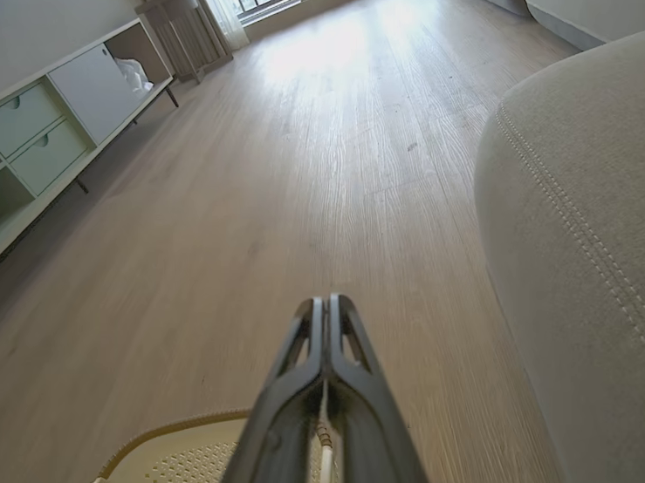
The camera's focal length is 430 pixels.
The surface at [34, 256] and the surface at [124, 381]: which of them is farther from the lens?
It's the surface at [34, 256].
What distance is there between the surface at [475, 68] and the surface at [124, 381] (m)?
approx 1.29 m
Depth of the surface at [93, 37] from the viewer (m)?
I'd say 2.40 m.
